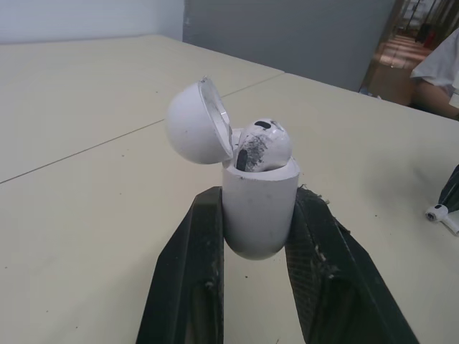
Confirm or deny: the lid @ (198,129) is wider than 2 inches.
no

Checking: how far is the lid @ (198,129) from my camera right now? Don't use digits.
three inches

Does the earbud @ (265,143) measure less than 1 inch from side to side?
yes

